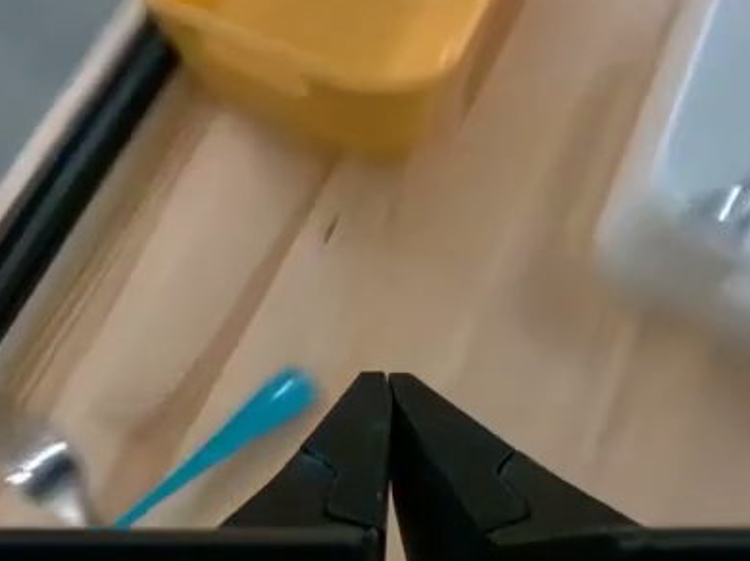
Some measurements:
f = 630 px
- Is the orange bin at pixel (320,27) found on the right side of the jaws from the camera's view? Yes or no?
= No.
- Going 0.4 m along the direction the fingers point: short of the orange bin still? Yes or no?
= No.
- In the wrist-mounted camera's frame, is an up or a down shift needed to point at the orange bin?
= up
